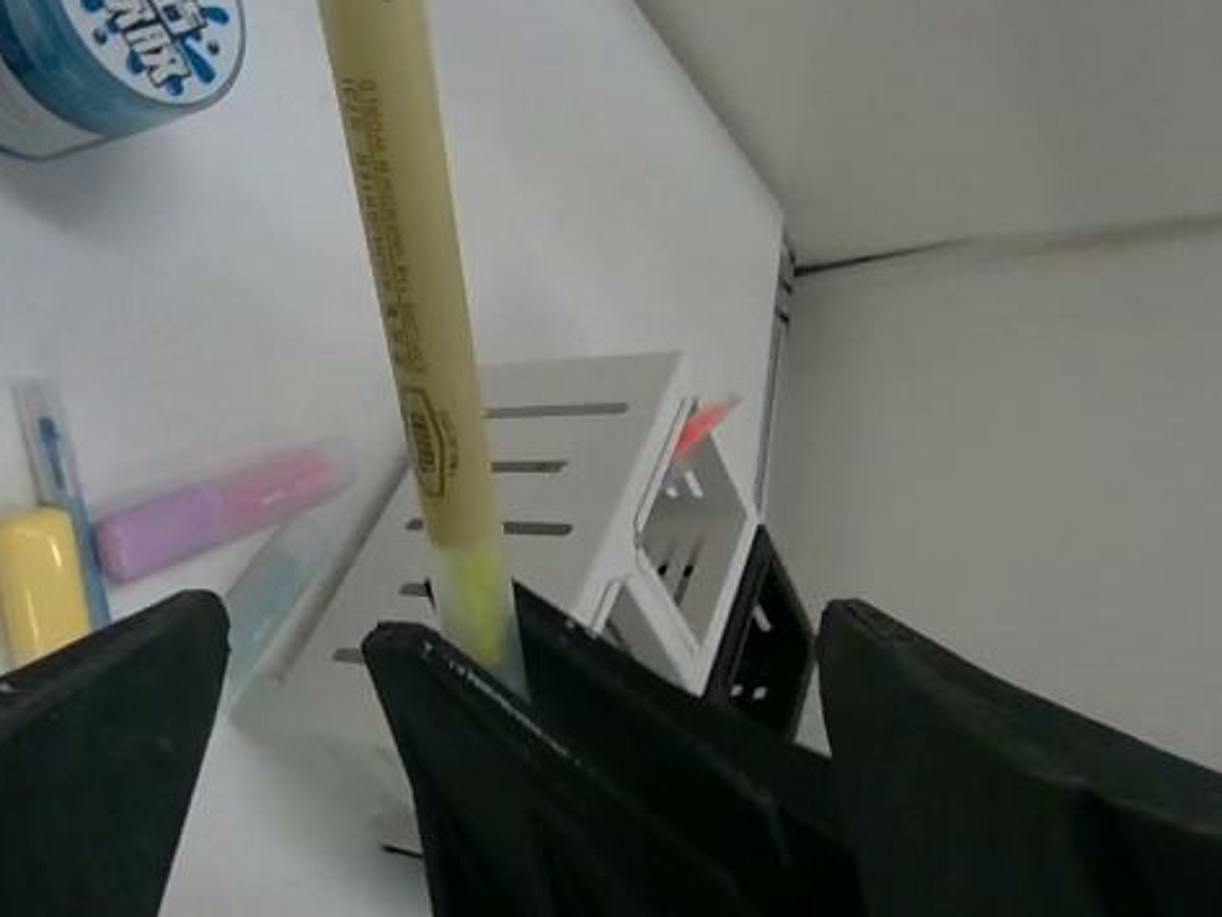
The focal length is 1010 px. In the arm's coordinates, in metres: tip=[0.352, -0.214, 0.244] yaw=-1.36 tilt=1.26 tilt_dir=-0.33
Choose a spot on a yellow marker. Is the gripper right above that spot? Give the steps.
Yellow marker: at (32, 546)
Where the gripper would land: (480, 612)
Gap right in the image ≈ 0.047 m, after correcting for the viewing angle (in raw pixels, the point is left of the landing spot)
Gap up in the image ≈ 0.013 m
Image right, in the arm's axes = (cos(yaw), sin(yaw)) = (cos(-1.36), sin(-1.36)) = (0.209, -0.978)
Image up, in the arm's axes = (-sin(yaw), cos(yaw)) = (0.978, 0.209)
Move = gap right × image right + gap up × image up = 0.047 × (0.209, -0.978) + 0.013 × (0.978, 0.209) = (0.023, -0.043) m
New position = tip + move = (0.352, -0.214) + (0.023, -0.043) = (0.375, -0.257) m
Length of the move = √(0.023² + (-0.043)²) = 0.049 m
Lined up (within 0.02 m)? 0.049 ≥ 0.02, so no
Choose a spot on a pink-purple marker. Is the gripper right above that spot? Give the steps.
Pink-purple marker: at (182, 523)
Where the gripper would land: (480, 612)
Gap right in the image ≈ 0.100 m, after correcting for the viewing angle (in raw pixels, the point is left of the landing spot)
Gap up in the image ≈ 0.024 m
Image right, in the arm's axes = (cos(yaw), sin(yaw)) = (cos(-1.36), sin(-1.36)) = (0.209, -0.978)
Image up, in the arm's axes = (-sin(yaw), cos(yaw)) = (0.978, 0.209)
Move = gap right × image right + gap up × image up = 0.100 × (0.209, -0.978) + 0.024 × (0.978, 0.209) = (0.044, -0.093) m
New position = tip + move = (0.352, -0.214) + (0.044, -0.093) = (0.396, -0.307) m
Length of the move = √(0.044² + (-0.093)²) = 0.103 m
Lined up (within 0.02 m)? 0.103 ≥ 0.02, so no
